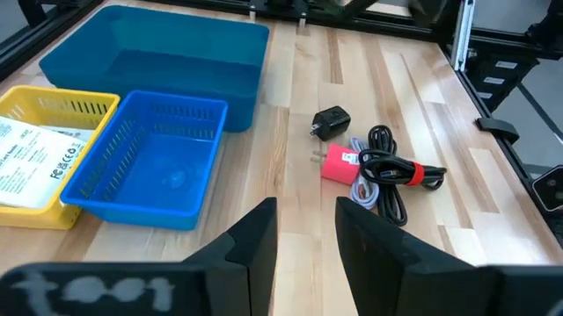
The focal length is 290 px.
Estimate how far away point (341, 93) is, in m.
0.467
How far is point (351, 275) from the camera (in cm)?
8.9
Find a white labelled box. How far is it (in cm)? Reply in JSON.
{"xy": [26, 162], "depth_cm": 25.2}
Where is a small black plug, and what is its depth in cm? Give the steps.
Location: (332, 121)
Opposite edges: (310, 131), (349, 115)
Size in the image = sqrt((349 - 310)^2 + (131 - 115)^2) = 42 px
Real size: about 5.6 cm
Distance = focal length * real size / size in the image = 290 * 5.6 / 42 = 38.7 cm
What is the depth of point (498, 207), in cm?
34.8
